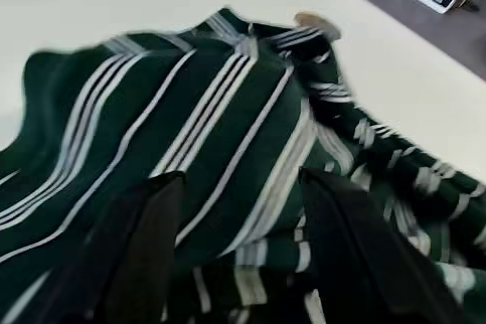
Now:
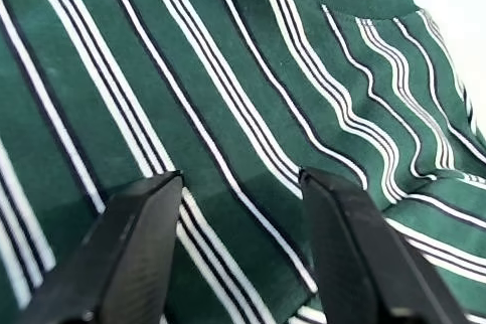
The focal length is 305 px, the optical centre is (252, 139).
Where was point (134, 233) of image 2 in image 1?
on the gripper
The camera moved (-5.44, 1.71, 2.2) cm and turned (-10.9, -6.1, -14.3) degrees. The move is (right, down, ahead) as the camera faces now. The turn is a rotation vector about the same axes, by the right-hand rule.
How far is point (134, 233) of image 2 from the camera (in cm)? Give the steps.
Match in image 1: it moves with the camera, so can't triangulate
Depth by eye ≈ 6.4 cm
